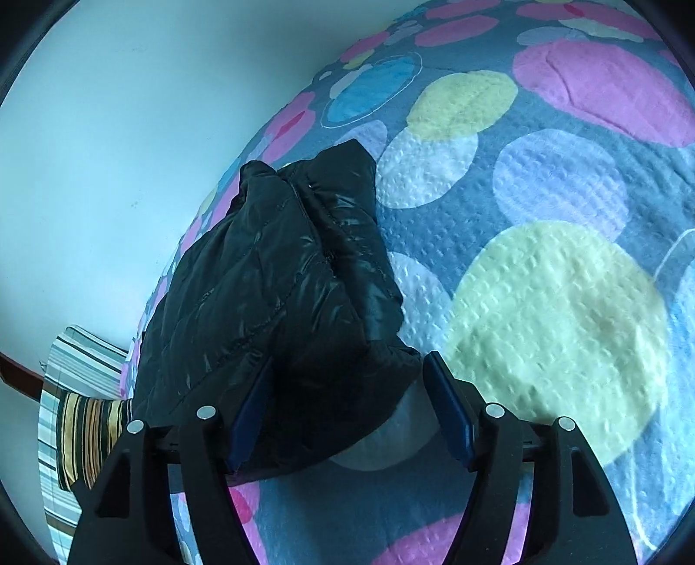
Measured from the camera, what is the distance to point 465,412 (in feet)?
0.229

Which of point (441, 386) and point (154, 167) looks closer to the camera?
point (441, 386)

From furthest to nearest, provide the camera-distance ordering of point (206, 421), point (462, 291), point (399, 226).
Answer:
point (399, 226) > point (462, 291) > point (206, 421)

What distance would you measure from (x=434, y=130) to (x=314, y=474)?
0.242 meters

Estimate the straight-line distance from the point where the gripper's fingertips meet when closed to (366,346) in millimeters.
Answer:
38

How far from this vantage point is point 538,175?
10.3cm

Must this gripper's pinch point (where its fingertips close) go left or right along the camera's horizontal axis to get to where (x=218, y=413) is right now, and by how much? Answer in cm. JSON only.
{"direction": "left", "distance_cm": 4.0}

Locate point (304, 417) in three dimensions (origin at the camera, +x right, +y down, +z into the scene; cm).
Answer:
(-2.0, 5.4, 10.5)

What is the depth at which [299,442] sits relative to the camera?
4.26 inches

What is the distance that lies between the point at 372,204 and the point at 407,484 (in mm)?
159

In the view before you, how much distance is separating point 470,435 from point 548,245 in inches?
3.38

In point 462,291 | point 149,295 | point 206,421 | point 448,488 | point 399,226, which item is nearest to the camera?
point 206,421

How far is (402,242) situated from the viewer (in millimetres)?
150

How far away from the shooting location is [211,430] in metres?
0.060

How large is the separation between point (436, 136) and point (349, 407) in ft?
0.589

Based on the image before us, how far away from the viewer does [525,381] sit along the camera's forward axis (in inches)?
3.25

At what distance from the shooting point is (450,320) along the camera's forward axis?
0.377ft

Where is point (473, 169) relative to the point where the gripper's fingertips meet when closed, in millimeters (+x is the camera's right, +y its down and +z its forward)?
(69, -108, 3)

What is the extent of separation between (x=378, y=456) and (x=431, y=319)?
0.234ft

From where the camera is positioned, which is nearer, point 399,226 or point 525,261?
point 525,261

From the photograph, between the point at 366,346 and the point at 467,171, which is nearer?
the point at 366,346

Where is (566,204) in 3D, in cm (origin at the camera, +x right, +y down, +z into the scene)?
(10.0, -4.1, 9.0)

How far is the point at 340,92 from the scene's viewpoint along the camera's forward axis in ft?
1.040

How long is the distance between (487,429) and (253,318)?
100mm

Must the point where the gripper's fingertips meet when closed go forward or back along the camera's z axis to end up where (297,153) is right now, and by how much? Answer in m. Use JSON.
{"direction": "forward", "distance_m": 0.183}

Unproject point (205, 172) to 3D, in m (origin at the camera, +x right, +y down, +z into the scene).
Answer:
(-0.376, -0.309, 0.564)

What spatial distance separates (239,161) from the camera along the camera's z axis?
1.648 ft
